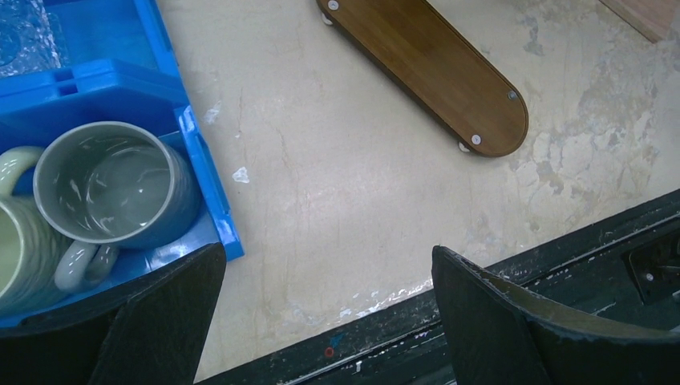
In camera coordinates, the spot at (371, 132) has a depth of 395 millimeters.
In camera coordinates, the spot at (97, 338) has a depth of 71 millimeters.
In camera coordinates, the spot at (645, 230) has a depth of 468 millimeters.
